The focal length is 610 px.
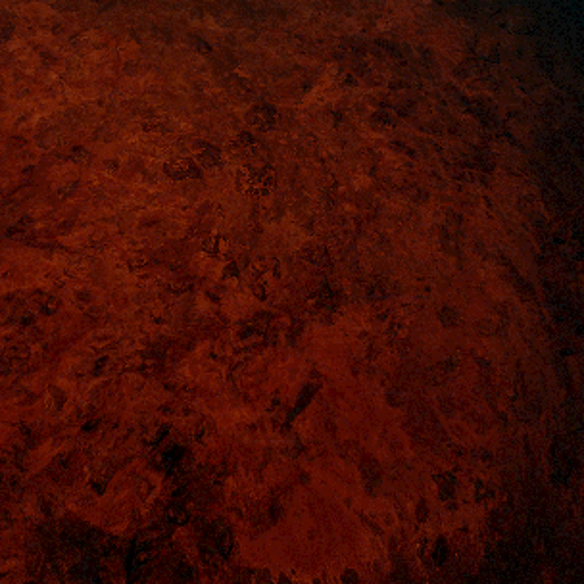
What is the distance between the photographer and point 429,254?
332cm

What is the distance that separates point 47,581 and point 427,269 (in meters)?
2.16

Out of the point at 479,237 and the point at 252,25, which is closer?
the point at 479,237

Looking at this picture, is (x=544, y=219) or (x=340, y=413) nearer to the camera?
(x=340, y=413)

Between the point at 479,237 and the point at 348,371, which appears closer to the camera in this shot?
the point at 348,371

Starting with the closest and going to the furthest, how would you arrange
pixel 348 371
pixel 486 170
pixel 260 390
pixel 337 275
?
pixel 260 390 → pixel 348 371 → pixel 337 275 → pixel 486 170

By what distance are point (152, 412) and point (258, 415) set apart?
430 millimetres

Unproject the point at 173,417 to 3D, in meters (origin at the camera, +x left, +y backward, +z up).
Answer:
(0.49, -2.56, -0.48)

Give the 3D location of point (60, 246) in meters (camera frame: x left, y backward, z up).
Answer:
(1.11, -2.83, 0.22)

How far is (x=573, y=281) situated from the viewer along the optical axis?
10.7 feet

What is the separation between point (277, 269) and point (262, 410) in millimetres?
738

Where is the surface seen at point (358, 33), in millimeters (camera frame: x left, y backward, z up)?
(-441, -3942, 1738)

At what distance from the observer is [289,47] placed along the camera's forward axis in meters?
3.87

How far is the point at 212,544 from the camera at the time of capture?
236 cm

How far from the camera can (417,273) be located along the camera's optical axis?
129 inches

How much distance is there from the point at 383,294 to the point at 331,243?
37cm

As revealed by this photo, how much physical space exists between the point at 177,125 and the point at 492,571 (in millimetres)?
2509

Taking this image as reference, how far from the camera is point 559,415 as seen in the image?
310 centimetres

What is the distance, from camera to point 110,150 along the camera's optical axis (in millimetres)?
3209

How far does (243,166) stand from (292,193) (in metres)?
0.31

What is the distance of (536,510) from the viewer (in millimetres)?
2892

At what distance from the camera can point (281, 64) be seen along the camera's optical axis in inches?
149

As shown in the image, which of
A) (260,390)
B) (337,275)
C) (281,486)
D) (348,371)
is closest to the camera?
(281,486)
